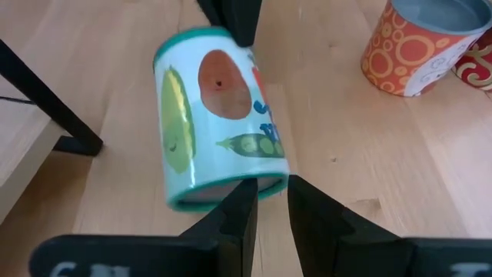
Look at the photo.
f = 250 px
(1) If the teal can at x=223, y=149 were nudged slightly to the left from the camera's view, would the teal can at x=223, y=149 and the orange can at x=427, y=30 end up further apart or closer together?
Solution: Further apart
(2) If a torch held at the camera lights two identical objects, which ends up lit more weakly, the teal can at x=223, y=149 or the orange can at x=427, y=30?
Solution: The orange can
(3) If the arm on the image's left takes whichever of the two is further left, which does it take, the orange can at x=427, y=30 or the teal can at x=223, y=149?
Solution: The teal can
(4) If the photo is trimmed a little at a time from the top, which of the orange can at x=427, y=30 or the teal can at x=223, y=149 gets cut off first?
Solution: The orange can
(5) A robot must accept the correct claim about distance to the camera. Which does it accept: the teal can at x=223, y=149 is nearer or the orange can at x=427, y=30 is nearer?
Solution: The teal can is nearer
